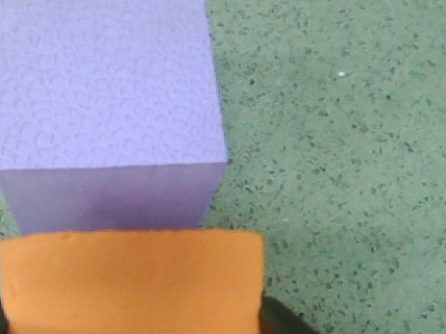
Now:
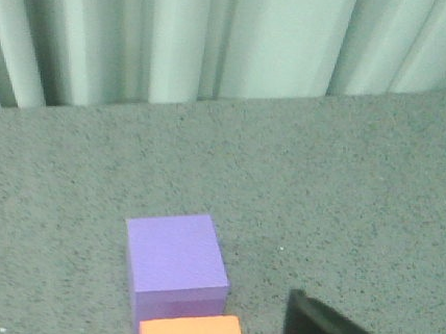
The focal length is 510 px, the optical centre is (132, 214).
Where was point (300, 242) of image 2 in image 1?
[379, 64]
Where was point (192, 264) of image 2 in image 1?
[142, 104]
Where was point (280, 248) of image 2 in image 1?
[339, 73]
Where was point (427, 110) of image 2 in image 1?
out of view
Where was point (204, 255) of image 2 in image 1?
[176, 81]
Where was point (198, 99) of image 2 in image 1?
out of view
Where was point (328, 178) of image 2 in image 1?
out of view
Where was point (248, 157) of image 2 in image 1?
out of view
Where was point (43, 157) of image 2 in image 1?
out of view
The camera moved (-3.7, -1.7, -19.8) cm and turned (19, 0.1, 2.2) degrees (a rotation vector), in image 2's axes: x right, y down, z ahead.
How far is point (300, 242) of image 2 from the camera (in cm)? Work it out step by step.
Match in image 1: (379, 64)
Lens distortion: small
Corrected for the turn = (379, 64) rotated by (-19, -0.1, -2.2) degrees = (365, 228)
Parallax in x = 365 - 300 = 65 px
Pixels from centre = 365 - 132 = 233 px
Depth = (focal length * move right - pixels from centre * move ahead) / parallax = (510 * (-3.7) - 233 * (-19.8)) / 65 = (-1887 - (-4613.4)) / 65 = 2726.4 / 65 = 41.9 cm
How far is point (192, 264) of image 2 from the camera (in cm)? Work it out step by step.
Match in image 1: (142, 104)
Lens distortion: small
Corrected for the turn = (142, 104) rotated by (-19, -0.1, -2.2) degrees = (140, 275)
Parallax in x = 140 - 192 = -52 px
Pixels from centre = 140 - 132 = 8 px
Depth = (focal length * move right - pixels from centre * move ahead) / parallax = (510 * (-3.7) - 8 * (-19.8)) / (-52) = (-1887 - (-158.4)) / (-52) = -1728.6 / (-52) = 33.2 cm
